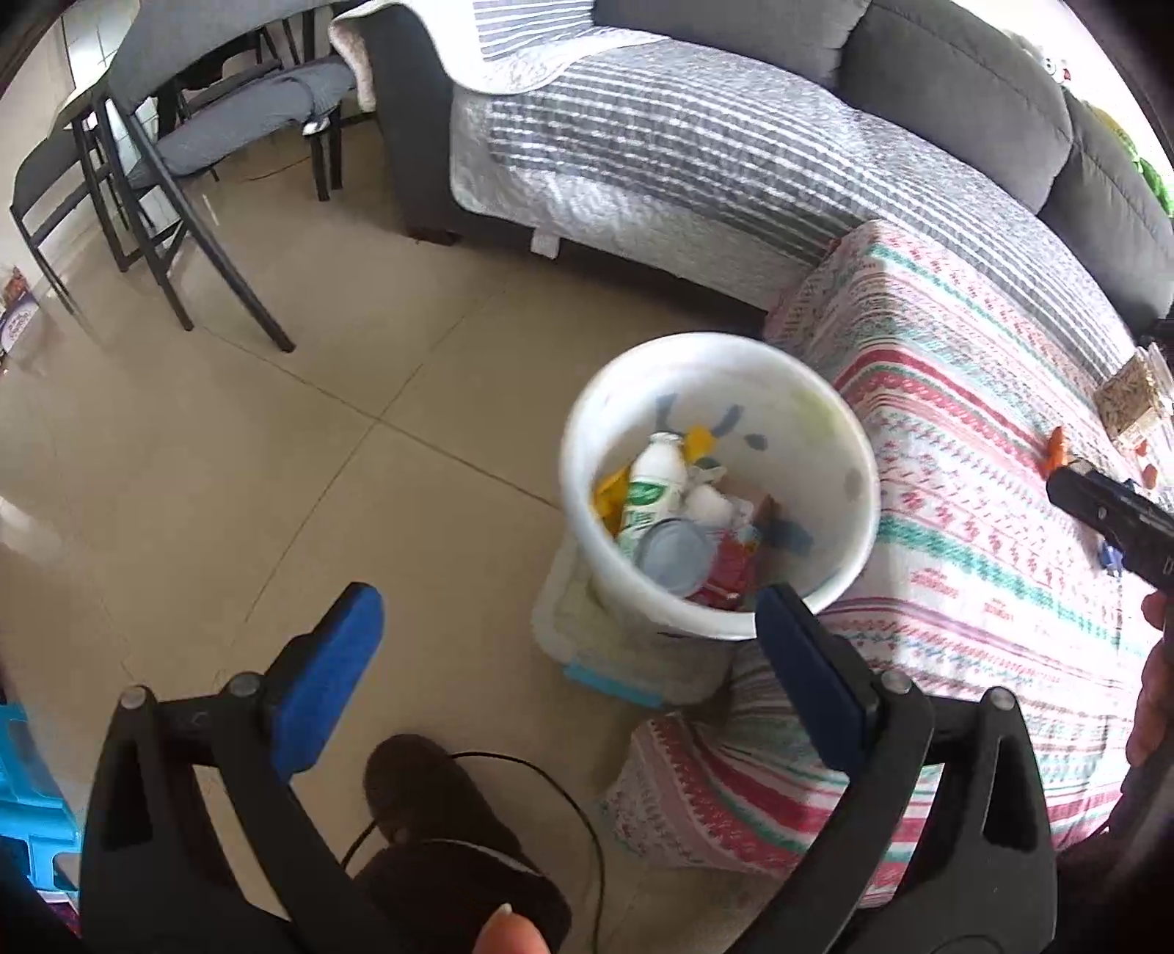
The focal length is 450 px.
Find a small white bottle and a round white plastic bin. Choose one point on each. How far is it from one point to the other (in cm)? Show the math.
Small white bottle: at (658, 478), depth: about 29.8 cm
Round white plastic bin: at (789, 435), depth: about 29.4 cm
Gap across the image: about 10.1 cm
Depth gap = 29.8 - 29.4 = 0.4 cm
Total distance = sqrt(gap across the image^2 + depth gap^2) = sqrt(10.1^2 + 0.4^2) = 10.1 cm
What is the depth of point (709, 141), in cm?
41.4
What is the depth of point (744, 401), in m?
0.305
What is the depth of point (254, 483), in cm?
54.7
